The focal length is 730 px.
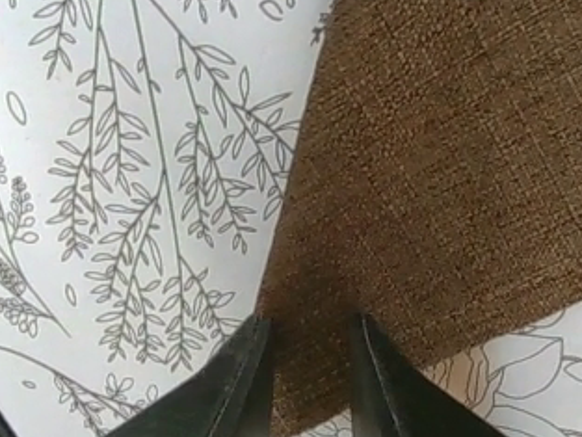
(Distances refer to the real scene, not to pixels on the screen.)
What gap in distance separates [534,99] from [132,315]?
107mm

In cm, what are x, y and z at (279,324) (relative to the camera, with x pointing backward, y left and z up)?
(-15.9, 0.2, -2.3)

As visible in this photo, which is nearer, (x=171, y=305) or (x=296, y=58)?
(x=296, y=58)

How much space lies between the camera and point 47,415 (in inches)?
7.91

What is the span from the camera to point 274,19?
14.6 cm

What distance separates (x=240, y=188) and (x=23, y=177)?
57 millimetres

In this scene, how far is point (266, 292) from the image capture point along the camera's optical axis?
15.9cm

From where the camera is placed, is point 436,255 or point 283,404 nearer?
point 436,255

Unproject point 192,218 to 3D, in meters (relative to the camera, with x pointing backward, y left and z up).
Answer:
(-0.166, 0.022, 0.000)

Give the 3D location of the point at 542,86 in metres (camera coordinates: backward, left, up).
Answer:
(-0.128, -0.044, 0.023)

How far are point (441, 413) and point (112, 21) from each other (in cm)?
11.1

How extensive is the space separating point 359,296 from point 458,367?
0.027 m

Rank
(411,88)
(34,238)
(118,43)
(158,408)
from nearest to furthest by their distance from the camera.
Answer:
(158,408) < (411,88) < (118,43) < (34,238)

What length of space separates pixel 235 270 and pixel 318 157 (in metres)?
0.037

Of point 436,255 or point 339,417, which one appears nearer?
point 436,255

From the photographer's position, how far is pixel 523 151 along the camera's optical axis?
0.132 m

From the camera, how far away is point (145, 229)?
0.171 m

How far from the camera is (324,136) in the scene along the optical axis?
144 millimetres

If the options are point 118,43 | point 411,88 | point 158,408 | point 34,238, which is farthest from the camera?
point 34,238

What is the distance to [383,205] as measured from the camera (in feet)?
0.472

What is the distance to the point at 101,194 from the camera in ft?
0.568

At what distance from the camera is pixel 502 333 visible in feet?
0.474

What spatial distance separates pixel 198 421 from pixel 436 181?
0.071 metres
